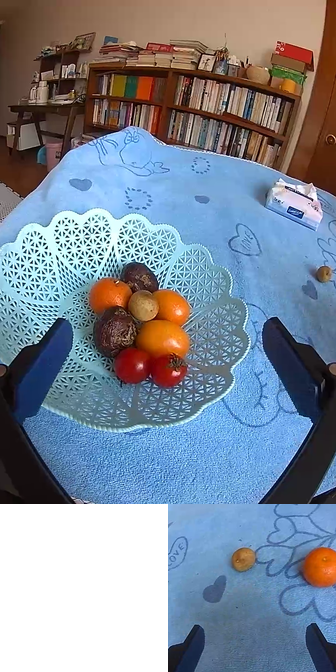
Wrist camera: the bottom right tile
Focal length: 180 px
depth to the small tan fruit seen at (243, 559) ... 20.5 cm.
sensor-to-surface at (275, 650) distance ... 15.3 cm.
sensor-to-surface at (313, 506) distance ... 24.4 cm.
